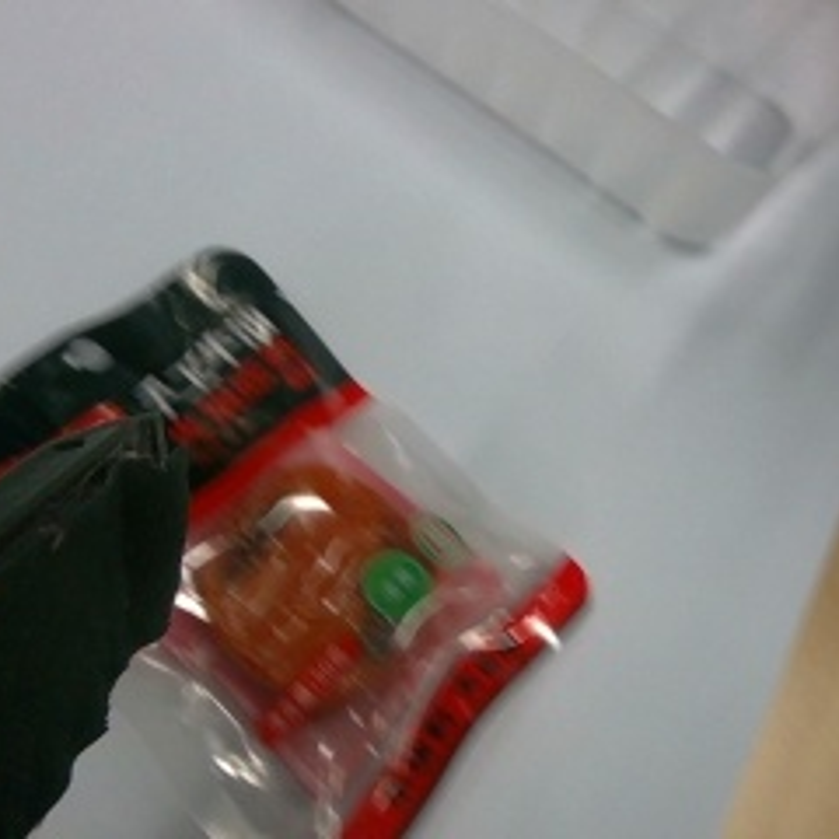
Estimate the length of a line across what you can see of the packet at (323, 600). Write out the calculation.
True span: about 15.1 cm
Opposite edges: (123, 309), (442, 773)
Span in the image = sqrt((442 - 123)^2 + (773 - 309)^2) = 563 px
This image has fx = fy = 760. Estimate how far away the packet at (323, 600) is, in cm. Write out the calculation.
Distance from the camera = focal length * true span / span in the image = 760 * 15.1 / 563 = 20.4 cm
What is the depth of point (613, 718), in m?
0.21
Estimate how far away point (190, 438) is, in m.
0.21
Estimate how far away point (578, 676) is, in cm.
21.8
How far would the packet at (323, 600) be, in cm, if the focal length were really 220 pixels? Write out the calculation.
Distance from the camera = focal length * true span / span in the image = 220 * 15.1 / 563 = 5.9 cm
